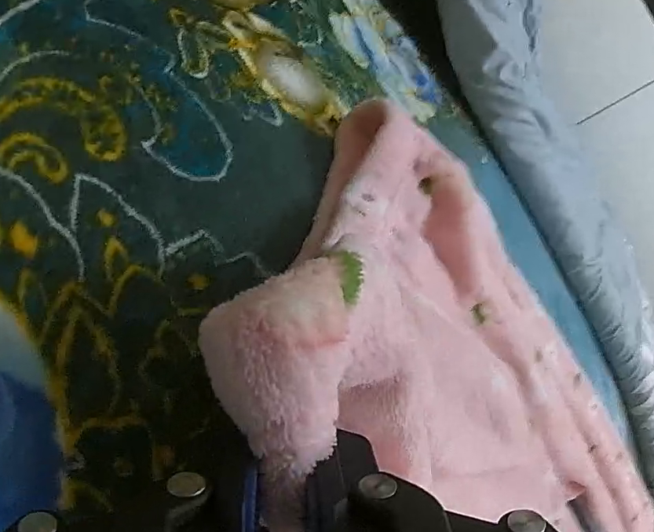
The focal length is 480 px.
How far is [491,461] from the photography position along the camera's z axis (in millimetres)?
262

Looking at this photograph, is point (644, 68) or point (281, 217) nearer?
point (281, 217)

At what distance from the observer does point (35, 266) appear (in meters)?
0.132

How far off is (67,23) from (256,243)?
0.137 m

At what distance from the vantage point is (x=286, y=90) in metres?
0.300

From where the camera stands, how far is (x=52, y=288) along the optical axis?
0.442 feet

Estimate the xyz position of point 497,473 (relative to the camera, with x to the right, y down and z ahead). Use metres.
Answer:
(0.107, 0.125, 0.264)

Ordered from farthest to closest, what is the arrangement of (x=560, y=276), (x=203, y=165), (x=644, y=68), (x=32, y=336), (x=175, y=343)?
1. (x=644, y=68)
2. (x=560, y=276)
3. (x=203, y=165)
4. (x=175, y=343)
5. (x=32, y=336)

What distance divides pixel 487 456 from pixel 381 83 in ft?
1.092

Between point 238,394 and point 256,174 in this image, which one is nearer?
point 238,394

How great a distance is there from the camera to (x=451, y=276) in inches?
12.37

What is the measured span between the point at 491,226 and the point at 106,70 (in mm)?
295

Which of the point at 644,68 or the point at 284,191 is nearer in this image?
the point at 284,191

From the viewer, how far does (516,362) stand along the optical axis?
334 millimetres

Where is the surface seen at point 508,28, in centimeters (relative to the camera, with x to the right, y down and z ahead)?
(24.7, -30.8, 55.1)

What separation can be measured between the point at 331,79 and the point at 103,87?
21.1cm

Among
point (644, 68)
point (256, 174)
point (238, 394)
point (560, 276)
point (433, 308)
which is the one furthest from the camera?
point (644, 68)

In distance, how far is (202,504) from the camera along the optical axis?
76 millimetres

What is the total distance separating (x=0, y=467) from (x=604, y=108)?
1.999 m

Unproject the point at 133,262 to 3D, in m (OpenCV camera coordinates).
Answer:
(-0.069, -0.001, 0.164)

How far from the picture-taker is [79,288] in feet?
0.468

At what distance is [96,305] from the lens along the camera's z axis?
146mm

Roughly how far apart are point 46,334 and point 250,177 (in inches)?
5.33
